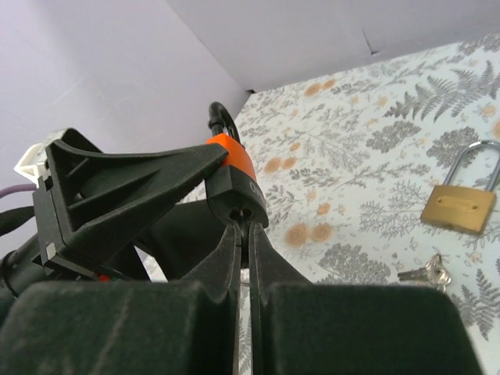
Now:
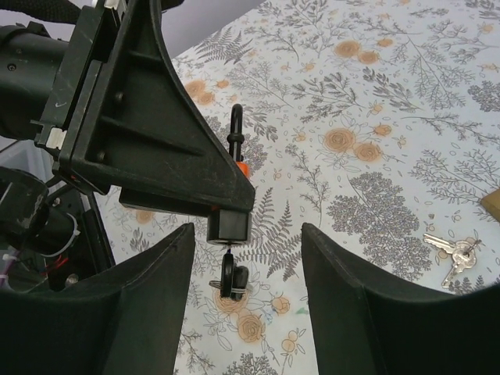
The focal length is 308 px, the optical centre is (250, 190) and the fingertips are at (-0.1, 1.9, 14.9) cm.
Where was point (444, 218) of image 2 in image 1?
[404, 251]
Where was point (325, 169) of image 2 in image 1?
[297, 266]
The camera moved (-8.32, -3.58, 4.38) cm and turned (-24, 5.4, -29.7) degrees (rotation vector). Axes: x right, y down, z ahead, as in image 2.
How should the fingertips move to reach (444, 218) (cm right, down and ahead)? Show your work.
Same point in image 1: (404, 251)
Lens distortion: small
Corrected for the turn = (404, 251) rotated by (24, -5.4, 29.7) degrees = (350, 183)
Parallax in x = 350 - 444 = -94 px
Pixels from centre = 350 - 250 = 100 px
Depth = (focal length * move right - pixels from centre * move ahead) / parallax = (308 * (-8.32) - 100 * 4.38) / (-94) = (-2562.56 - 438) / (-94) = -3000.56 / (-94) = 31.9 cm
Right of the camera ~ 20.3 cm
Down from the camera ~ 2.9 cm
From the fingertips = (right, down, depth) - fingertips = (20.3, 2.9, 31.9) - (-0.1, 1.9, 14.9) = (20.4, 1.0, 17.0) cm
Between the fingers? no
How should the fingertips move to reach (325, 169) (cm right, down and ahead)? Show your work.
Same point in image 1: (297, 266)
Lens distortion: small
Corrected for the turn = (297, 266) rotated by (24, -5.4, 29.7) degrees = (258, 146)
Parallax in x = 258 - 325 = -67 px
Pixels from centre = 258 - 250 = 8 px
Depth = (focal length * move right - pixels from centre * move ahead) / parallax = (308 * (-8.32) - 8 * 4.38) / (-67) = (-2562.56 - 35.04) / (-67) = -2597.6 / (-67) = 38.8 cm
Right of the camera = (x - centre x) * depth / focal length = (325 - 250) * 38.8 / 308 = 9.4 cm
Down from the camera = (y - centre y) * depth / focal length = (169 - 190) * 38.8 / 308 = -2.6 cm
From the fingertips = (right, down, depth) - fingertips = (9.4, -2.6, 38.8) - (-0.1, 1.9, 14.9) = (9.5, -4.5, 23.9) cm
Between the fingers? no
